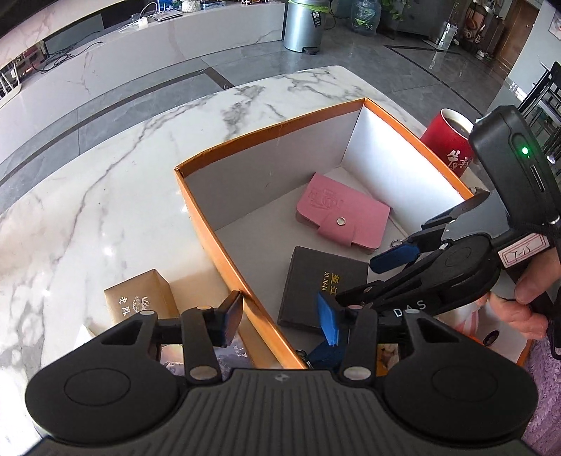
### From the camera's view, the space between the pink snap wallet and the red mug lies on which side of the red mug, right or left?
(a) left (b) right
a

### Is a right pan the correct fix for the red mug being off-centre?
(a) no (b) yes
b

